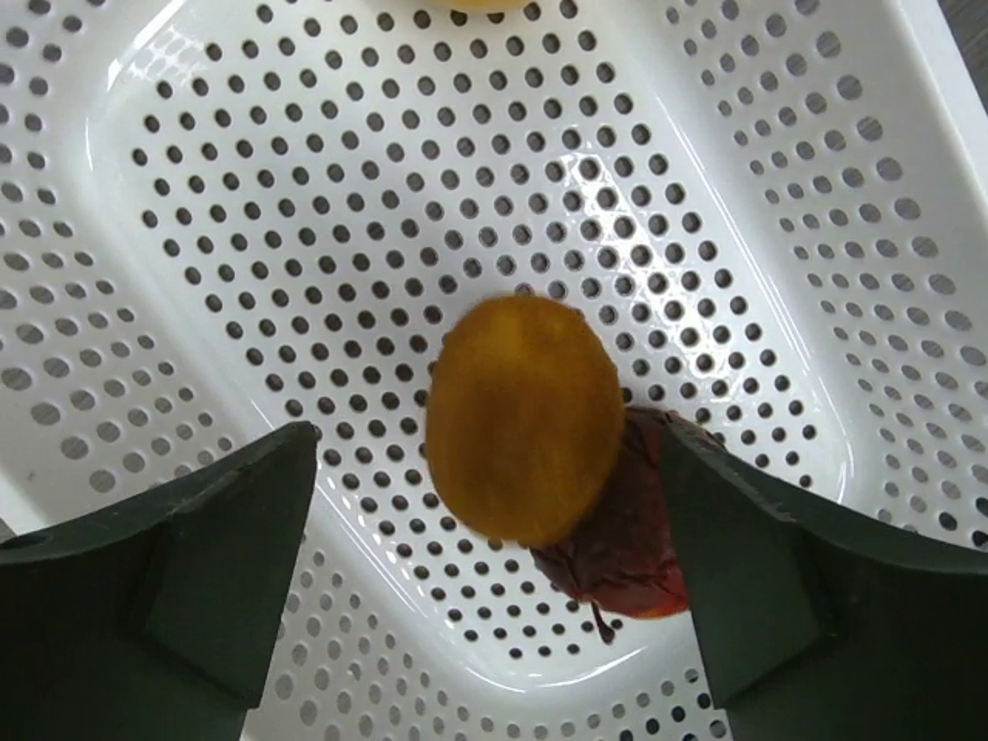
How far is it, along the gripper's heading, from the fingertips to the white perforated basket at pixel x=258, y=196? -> 99 millimetres
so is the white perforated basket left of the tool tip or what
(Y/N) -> Y
